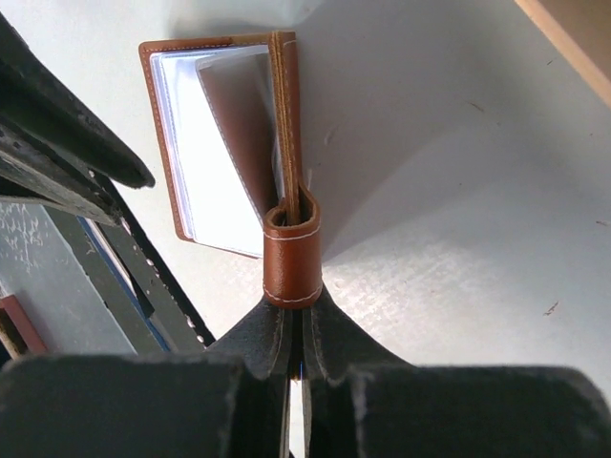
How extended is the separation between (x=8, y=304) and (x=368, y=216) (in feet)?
2.211

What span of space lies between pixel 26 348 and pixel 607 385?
71.0cm

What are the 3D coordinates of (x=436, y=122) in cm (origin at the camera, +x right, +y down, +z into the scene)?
(4.3, -3.5, 13.6)

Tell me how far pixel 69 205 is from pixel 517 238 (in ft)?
0.461

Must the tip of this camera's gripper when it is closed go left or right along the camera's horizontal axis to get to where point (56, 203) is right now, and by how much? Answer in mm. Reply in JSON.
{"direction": "left", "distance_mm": 74}

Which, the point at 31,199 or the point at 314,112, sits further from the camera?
the point at 314,112

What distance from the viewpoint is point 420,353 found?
0.581 ft

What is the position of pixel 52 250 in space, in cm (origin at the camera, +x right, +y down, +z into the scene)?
(-26.6, 2.2, 42.6)

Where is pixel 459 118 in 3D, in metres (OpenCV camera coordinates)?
(0.049, -0.035, 0.131)

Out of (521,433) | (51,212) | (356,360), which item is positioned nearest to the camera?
(521,433)

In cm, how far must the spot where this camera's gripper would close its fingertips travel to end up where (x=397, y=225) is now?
4.4

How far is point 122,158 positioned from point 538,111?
0.120m

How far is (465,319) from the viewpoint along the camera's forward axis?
15.7 centimetres

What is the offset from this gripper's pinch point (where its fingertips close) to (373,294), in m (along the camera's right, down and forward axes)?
(0.033, 0.012, 0.032)

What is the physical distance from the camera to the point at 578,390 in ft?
0.104

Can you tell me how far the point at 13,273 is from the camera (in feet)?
1.907

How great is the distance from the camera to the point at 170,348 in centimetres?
33.8

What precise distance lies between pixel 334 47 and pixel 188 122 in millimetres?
79

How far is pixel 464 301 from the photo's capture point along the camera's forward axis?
0.155 m

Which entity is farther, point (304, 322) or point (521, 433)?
point (304, 322)

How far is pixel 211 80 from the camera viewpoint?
13.8cm

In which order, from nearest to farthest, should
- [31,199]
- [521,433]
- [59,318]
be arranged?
[521,433]
[31,199]
[59,318]

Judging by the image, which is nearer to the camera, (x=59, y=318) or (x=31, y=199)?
(x=31, y=199)

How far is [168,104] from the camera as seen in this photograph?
19.2cm

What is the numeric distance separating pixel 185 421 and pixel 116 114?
0.873ft

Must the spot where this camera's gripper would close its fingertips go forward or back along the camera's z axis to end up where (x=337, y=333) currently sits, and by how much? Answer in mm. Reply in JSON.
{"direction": "back", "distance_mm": 63}

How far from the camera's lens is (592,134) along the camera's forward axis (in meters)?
0.111
